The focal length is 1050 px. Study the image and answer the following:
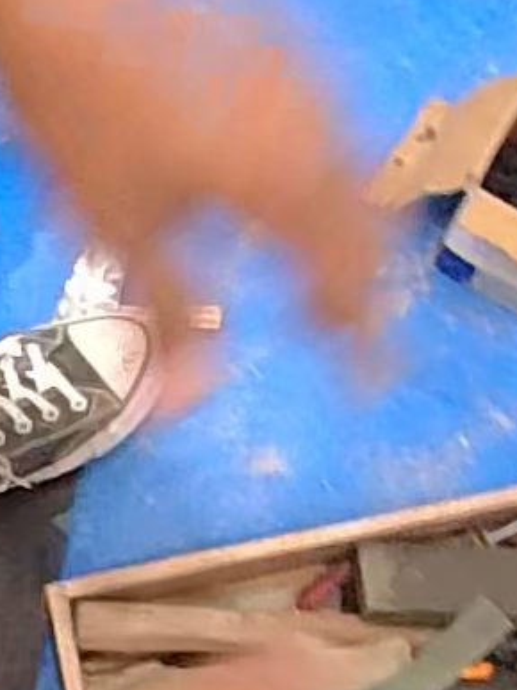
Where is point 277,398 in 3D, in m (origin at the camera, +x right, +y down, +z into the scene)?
(0.013, 0.039, 0.761)

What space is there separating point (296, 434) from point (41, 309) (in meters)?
0.21

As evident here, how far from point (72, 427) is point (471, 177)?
1.040 feet

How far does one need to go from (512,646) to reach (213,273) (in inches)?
13.12

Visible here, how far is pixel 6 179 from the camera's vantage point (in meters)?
0.77

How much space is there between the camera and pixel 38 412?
675mm

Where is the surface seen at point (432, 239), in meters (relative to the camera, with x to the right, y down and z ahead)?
(0.129, -0.078, 0.807)

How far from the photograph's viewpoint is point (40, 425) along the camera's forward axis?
0.67m

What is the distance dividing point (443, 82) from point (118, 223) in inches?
27.23

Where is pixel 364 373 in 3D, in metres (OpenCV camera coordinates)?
(0.076, 0.021, 0.774)

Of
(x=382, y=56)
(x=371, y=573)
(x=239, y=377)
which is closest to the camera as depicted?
(x=371, y=573)

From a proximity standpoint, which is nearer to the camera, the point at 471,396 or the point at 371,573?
the point at 371,573

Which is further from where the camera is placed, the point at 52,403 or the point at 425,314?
the point at 425,314

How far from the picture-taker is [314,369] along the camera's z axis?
76.8 cm

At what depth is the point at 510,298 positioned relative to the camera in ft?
2.65

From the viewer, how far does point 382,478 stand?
29.29 inches

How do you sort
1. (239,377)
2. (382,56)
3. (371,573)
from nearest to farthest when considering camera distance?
(371,573) → (239,377) → (382,56)

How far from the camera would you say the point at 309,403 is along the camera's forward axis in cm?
76.0

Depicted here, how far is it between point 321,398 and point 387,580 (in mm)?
162

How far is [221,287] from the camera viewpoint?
786 millimetres

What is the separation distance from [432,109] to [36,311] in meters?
0.34

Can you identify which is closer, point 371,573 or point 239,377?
point 371,573

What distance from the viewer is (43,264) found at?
30.81 inches
